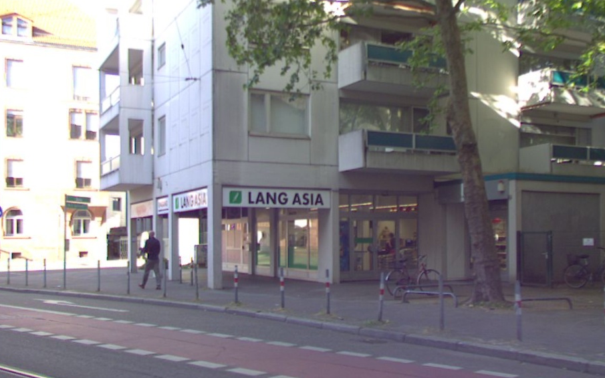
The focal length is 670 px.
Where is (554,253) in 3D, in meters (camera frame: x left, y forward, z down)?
(-7.42, 19.83, 1.86)

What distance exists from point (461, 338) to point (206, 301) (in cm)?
835

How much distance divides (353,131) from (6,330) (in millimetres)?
14645

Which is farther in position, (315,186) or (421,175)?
(421,175)

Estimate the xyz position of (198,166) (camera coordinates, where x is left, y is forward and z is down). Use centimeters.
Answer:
(340, 2185, -69)

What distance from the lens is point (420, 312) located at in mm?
13891

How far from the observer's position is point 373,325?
11.9 meters

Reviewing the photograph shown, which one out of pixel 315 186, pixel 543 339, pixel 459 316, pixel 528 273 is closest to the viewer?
pixel 543 339

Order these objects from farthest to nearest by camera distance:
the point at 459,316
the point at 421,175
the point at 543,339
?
the point at 421,175 > the point at 459,316 > the point at 543,339

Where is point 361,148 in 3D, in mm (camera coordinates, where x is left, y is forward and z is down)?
(-1883, 21369, -1216)

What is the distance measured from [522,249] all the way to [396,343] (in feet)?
36.6

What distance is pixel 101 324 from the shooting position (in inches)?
498

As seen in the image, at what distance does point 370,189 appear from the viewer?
2329 cm

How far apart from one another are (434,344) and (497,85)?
1794 cm

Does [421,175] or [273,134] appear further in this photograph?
[421,175]

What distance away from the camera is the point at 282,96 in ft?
72.7

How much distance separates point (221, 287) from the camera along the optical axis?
20.5 metres

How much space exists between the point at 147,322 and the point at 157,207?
45.9 feet

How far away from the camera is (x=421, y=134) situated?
2469cm

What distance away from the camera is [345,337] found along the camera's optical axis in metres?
11.4

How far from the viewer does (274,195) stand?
71.2 feet

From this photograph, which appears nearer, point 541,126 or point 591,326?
point 591,326

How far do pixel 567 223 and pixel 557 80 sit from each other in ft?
20.7
